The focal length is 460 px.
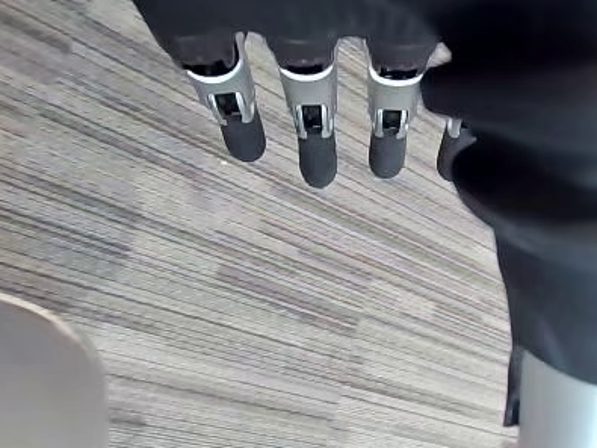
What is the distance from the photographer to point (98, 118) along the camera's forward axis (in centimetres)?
54.9

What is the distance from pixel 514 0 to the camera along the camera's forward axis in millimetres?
41

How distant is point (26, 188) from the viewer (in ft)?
1.69

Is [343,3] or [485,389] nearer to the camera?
[343,3]

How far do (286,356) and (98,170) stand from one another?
0.32 m

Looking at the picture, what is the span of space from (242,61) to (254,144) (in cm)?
6.4

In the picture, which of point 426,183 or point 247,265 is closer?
point 247,265

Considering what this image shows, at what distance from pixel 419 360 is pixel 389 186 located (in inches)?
11.18

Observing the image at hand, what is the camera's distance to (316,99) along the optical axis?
15.0 cm

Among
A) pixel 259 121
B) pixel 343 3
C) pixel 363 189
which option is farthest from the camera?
pixel 363 189

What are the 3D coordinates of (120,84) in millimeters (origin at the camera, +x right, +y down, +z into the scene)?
(-200, -158, 561)

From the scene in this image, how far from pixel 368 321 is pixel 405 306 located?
0.246ft

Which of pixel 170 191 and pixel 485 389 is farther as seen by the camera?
pixel 485 389

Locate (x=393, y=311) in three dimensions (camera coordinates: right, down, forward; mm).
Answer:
(149, 137, 695)

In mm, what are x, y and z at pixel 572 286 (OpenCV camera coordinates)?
(32, 7, 49)

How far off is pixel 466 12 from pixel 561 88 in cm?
1.3

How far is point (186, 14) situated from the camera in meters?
0.07

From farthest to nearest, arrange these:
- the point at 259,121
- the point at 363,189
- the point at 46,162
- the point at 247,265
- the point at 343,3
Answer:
the point at 363,189
the point at 247,265
the point at 46,162
the point at 259,121
the point at 343,3

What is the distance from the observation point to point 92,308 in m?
0.53

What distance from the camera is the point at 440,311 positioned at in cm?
73.2

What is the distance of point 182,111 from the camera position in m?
0.59

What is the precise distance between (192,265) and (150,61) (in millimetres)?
246

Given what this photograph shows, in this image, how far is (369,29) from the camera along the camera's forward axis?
0.07 metres
